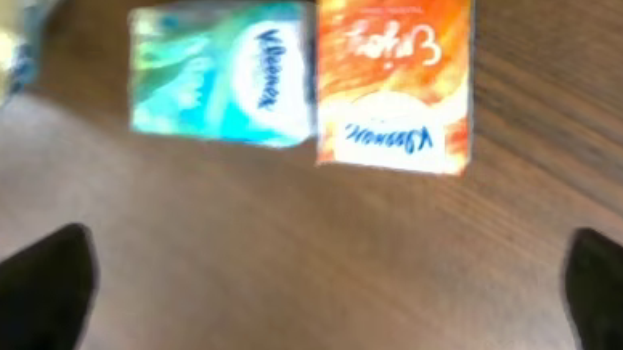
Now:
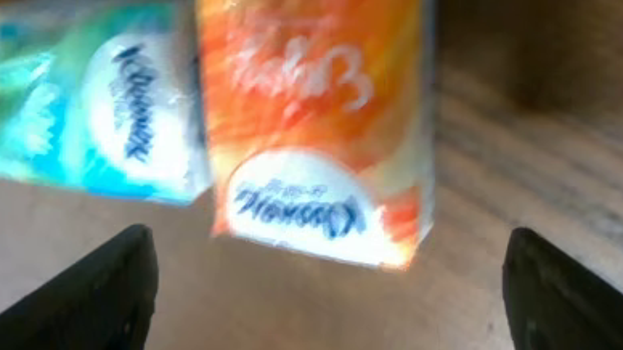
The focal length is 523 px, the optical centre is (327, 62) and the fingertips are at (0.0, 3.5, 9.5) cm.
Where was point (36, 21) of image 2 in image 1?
[188, 15]
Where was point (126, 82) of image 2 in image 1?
[263, 54]
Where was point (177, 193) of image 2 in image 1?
[289, 136]
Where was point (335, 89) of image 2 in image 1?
[418, 52]
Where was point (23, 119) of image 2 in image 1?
[178, 83]
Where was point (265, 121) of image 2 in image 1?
[368, 75]
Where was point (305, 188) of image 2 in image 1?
[393, 120]
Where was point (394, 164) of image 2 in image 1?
[453, 100]
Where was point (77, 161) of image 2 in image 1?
[218, 113]
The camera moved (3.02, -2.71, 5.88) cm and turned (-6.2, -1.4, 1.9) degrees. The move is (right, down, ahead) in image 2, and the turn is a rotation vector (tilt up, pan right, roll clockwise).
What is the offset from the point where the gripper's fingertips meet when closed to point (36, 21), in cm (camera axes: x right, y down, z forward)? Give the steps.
Match in image 1: (188, 15)
Lens distortion: small
Corrected for the turn = (188, 15) rotated by (6.2, 1.4, -1.9) degrees = (197, -38)
Shift in x = 197 − 36 = 161 px
Pixels from centre = 197 − 327 = -130 px
Depth = (focal length × move right − pixels from centre × move ahead) ÷ shift = (523 × 3.02 − (-130) × 5.88) ÷ 161 = (1579.46 − (-764.4)) ÷ 161 = 2343.86 ÷ 161 = 14.6 cm
Right of the camera = (x − centre x) × depth ÷ focal length = (36 − 327) × 14.6 ÷ 523 = -8.1 cm
Down from the camera = (y − centre y) × depth ÷ focal length = (21 − 62) × 14.6 ÷ 523 = -1.1 cm
Offset = (right, down, depth) − fingertips = (-8.1, -1.1, 14.6) − (0.0, 3.5, 9.5) = (-8.1, -4.6, 5.1) cm
Between the fingers? no
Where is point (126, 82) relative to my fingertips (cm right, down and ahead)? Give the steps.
Match in image 1: (263, 54)
Lens distortion: small
Corrected for the turn = (263, 54) rotated by (6.2, 1.4, -1.9) degrees = (274, -1)
Shift in x = 274 − 126 = 148 px
Pixels from centre = 274 − 327 = -53 px
Depth = (focal length × move right − pixels from centre × move ahead) ÷ shift = (523 × 3.02 − (-53) × 5.88) ÷ 148 = (1579.46 − (-311.64)) ÷ 148 = 1891.1 ÷ 148 = 12.8 cm
Right of the camera = (x − centre x) × depth ÷ focal length = (126 − 327) × 12.8 ÷ 523 = -4.9 cm
Down from the camera = (y − centre y) × depth ÷ focal length = (82 − 62) × 12.8 ÷ 523 = 0.5 cm
Offset = (right, down, depth) − fingertips = (-4.9, 0.5, 12.8) − (0.0, 3.5, 9.5) = (-4.9, -3.0, 3.3) cm
Between the fingers? no
